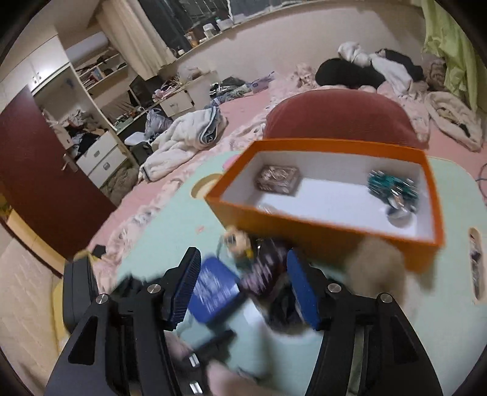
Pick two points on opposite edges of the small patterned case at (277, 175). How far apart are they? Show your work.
True size ≈ 4.2 cm
Edge pixels: (276, 193), (279, 165)
Apparent size = sqrt((279 - 276)^2 + (193 - 165)^2) = 28 px
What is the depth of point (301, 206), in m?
0.233
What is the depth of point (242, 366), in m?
0.124
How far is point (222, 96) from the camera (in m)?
1.343
